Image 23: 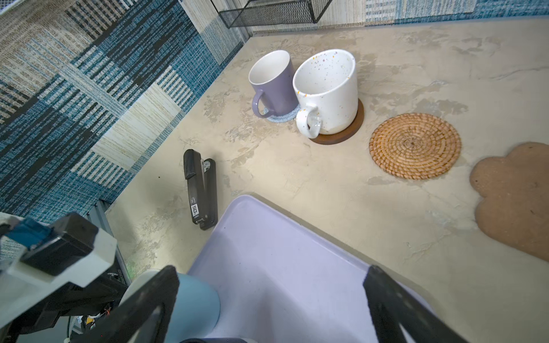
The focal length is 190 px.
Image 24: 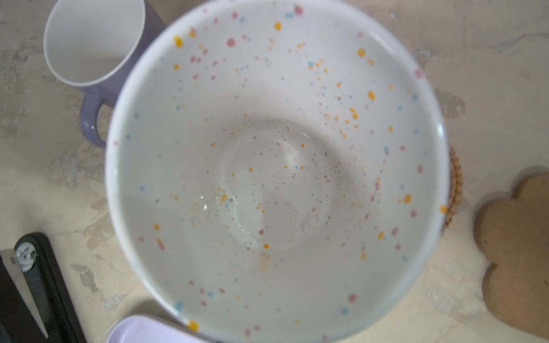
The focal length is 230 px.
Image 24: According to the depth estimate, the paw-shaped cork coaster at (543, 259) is 7.4 inches from the camera.
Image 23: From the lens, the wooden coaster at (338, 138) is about 12.9 inches away.
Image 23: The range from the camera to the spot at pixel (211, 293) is 10.8 inches.
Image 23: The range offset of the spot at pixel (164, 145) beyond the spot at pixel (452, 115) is 11.8 inches.
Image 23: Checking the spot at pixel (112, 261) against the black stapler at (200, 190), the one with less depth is the spot at pixel (112, 261).
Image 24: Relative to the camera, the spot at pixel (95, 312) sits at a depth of 9.0 inches.
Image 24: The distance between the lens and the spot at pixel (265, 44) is 3.0 inches.
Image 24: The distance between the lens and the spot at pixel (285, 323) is 2.5 inches.
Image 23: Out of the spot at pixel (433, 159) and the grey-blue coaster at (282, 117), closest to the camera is the spot at pixel (433, 159).
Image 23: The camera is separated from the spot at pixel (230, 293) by 11.3 inches.
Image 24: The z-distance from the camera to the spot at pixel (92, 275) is 9.3 inches.
